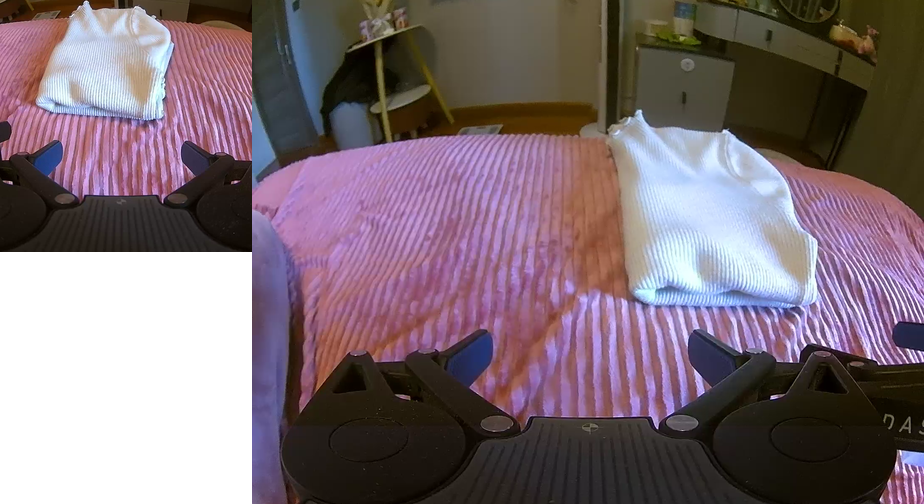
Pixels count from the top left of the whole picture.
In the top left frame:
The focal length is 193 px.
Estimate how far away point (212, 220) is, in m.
0.044
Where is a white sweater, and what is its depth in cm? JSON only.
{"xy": [106, 68], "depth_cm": 29.0}
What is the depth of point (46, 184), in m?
0.065
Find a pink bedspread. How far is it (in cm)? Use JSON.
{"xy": [234, 91], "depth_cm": 30.3}
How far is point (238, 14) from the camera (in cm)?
148.9
